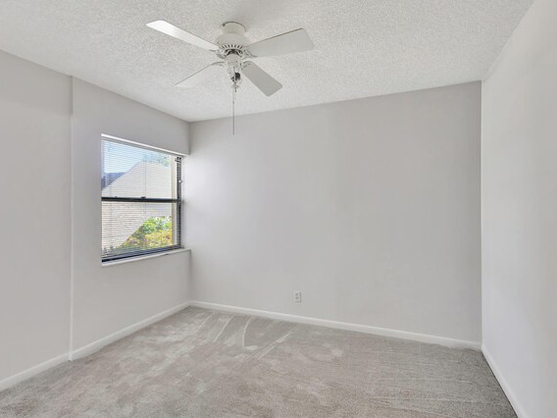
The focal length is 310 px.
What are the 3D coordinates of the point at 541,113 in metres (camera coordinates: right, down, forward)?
(1.39, -0.51, 1.67)

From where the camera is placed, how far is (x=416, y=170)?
10.2ft

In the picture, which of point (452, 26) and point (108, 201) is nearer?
point (452, 26)

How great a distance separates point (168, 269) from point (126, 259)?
625 millimetres

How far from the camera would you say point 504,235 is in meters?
2.25

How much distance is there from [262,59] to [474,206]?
2300mm

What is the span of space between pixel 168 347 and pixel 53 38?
2648 millimetres

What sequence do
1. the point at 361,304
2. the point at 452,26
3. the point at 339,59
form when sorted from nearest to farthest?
1. the point at 452,26
2. the point at 339,59
3. the point at 361,304

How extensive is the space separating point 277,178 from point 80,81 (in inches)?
83.7

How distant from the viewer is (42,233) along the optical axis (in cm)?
249

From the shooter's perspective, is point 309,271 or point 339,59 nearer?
point 339,59

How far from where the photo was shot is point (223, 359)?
8.89 ft

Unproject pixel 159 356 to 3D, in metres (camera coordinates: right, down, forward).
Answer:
(-1.06, 1.31, 2.75)

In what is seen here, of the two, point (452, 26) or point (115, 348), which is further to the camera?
point (115, 348)

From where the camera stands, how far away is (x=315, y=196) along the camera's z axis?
138 inches

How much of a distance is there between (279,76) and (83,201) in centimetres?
210

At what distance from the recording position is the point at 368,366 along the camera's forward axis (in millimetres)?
2612

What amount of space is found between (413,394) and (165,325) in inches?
101

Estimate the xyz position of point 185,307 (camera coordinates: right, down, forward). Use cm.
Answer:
(-123, 130, 409)

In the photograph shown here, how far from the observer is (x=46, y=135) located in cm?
252

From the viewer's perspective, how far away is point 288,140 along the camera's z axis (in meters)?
3.63

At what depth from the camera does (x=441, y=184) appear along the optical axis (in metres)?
3.01

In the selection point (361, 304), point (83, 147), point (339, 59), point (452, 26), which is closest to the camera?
point (452, 26)
